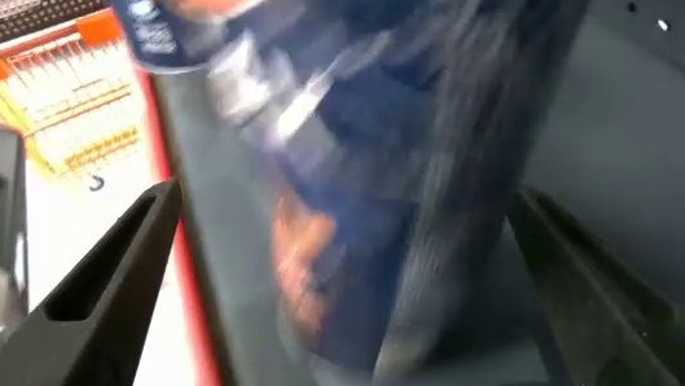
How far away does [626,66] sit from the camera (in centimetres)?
28.8

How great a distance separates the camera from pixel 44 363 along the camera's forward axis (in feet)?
0.209

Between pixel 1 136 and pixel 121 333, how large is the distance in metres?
0.474

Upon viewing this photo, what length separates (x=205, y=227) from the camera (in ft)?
0.724

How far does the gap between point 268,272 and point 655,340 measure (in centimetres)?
16.1

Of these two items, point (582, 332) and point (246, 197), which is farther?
point (246, 197)

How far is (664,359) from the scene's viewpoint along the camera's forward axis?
7.1cm

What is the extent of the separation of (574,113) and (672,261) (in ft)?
0.334

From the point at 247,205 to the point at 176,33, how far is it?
94 millimetres

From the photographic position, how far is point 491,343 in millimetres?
184

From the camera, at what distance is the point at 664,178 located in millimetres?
230

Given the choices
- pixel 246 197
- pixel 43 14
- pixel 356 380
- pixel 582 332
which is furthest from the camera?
pixel 43 14

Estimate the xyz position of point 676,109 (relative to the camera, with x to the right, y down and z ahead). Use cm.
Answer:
(19.6, -4.9, 26.1)

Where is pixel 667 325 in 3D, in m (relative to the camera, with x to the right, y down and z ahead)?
(0.058, 0.024, 0.078)

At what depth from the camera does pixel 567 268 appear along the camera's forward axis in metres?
0.094

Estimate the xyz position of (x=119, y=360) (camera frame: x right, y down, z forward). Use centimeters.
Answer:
(-4.4, 3.3, 7.9)

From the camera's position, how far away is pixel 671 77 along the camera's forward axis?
10.56 inches

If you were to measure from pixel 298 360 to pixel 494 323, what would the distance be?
0.088 m

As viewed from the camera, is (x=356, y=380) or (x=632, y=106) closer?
(x=356, y=380)

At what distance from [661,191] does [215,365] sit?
236mm

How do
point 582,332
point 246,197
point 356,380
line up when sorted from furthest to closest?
point 246,197 → point 356,380 → point 582,332

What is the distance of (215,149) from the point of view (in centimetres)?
25.4

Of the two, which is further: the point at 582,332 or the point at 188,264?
the point at 188,264
